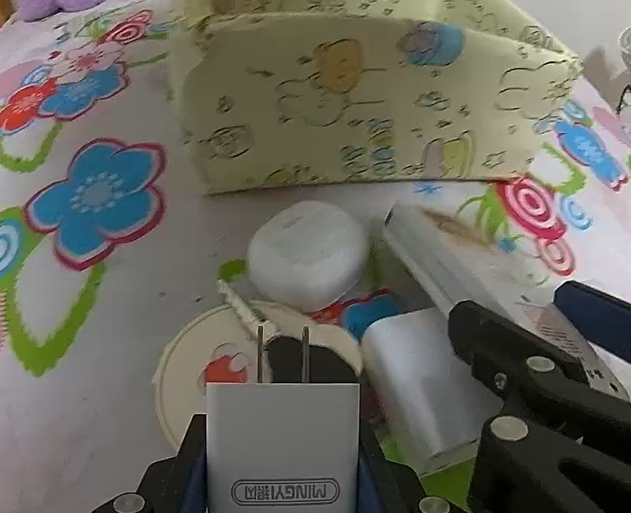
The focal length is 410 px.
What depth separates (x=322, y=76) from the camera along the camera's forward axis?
0.505ft

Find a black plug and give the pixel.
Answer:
(293, 361)

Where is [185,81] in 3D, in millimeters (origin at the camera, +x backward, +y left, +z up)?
(-143, 48, 69)

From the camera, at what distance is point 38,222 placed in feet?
0.621

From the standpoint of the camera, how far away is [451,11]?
0.849ft

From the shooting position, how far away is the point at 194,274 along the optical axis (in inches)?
7.13

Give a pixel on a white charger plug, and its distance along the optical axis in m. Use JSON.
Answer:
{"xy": [280, 469], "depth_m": 0.088}

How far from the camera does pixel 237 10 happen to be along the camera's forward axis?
0.248m

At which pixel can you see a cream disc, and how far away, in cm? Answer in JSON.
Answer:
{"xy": [192, 368], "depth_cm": 14.9}

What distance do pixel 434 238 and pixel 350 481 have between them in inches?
4.15

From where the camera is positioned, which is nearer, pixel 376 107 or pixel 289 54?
pixel 289 54

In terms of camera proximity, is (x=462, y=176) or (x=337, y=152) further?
(x=462, y=176)

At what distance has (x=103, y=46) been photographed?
0.990 ft

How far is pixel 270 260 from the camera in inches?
6.66

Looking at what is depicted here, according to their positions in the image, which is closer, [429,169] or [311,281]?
[311,281]

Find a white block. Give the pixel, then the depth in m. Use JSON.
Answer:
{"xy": [413, 381], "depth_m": 0.133}

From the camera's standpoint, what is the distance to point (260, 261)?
0.558 feet

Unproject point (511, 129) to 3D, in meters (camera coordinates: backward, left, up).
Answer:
(-0.200, -0.107, 0.072)

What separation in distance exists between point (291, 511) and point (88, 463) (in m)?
0.096

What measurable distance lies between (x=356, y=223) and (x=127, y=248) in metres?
0.109

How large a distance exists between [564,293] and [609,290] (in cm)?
11.4
